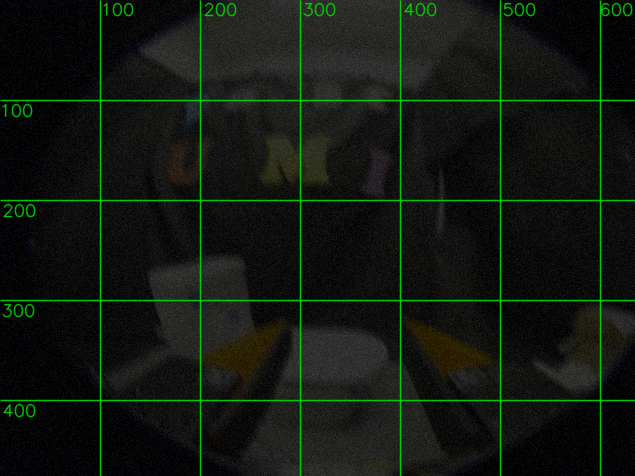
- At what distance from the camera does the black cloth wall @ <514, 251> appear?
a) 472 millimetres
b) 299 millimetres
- a)
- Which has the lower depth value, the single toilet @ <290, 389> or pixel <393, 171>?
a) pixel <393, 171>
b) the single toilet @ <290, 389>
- b)
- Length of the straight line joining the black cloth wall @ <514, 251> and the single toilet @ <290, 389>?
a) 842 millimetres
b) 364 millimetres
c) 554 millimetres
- a)
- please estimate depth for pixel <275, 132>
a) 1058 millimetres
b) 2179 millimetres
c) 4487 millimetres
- a)
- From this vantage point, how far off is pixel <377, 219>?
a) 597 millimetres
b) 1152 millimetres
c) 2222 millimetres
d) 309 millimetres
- b)
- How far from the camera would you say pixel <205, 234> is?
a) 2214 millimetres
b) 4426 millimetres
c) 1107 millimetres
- c)
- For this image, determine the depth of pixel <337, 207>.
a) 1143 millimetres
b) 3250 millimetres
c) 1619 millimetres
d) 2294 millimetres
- a)
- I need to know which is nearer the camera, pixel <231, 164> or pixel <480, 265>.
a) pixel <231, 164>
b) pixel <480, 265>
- b)
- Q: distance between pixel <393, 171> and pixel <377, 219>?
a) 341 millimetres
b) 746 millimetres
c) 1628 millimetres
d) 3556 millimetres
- a)
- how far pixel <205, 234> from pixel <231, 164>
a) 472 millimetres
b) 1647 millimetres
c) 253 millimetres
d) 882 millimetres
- a)
